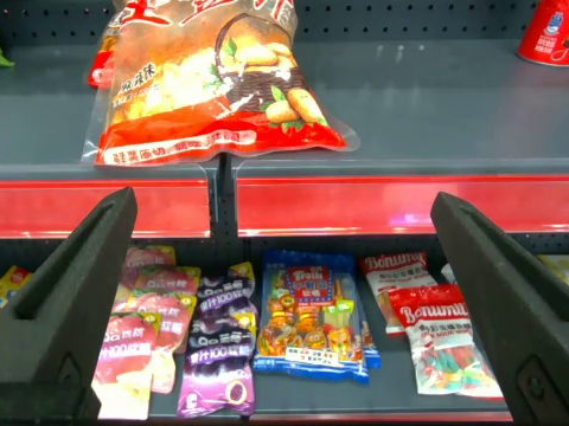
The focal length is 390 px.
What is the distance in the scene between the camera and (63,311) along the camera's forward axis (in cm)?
7.7

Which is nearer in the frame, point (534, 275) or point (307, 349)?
point (534, 275)

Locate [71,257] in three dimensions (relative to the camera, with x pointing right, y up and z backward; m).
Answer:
(-0.052, -0.011, -0.093)

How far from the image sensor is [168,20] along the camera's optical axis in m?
0.306

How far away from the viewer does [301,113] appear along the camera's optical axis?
11.29 inches

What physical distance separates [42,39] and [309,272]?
0.528m

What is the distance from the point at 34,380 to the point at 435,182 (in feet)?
0.846

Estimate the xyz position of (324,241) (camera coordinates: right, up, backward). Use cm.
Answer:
(7.2, -5.5, -73.8)

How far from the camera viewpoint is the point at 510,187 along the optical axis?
10.83 inches

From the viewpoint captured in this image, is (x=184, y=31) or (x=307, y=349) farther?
(x=307, y=349)

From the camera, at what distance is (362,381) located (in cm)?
57.5

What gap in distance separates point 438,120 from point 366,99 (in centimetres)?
6.7

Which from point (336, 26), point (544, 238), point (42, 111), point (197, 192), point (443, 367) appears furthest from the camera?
point (544, 238)

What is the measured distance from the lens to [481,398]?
577 millimetres

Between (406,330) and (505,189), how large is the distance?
0.417 m

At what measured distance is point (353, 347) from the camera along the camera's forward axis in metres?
0.594

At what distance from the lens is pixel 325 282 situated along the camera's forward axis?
0.684m

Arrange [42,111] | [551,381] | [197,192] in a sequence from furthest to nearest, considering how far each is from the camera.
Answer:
[42,111] → [197,192] → [551,381]

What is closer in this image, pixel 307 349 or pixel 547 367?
pixel 547 367

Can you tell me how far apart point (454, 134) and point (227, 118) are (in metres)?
0.180

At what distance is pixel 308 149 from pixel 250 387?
0.412 metres

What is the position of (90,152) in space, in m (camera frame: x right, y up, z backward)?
(-0.140, 0.044, -0.276)

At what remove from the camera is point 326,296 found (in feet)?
2.173
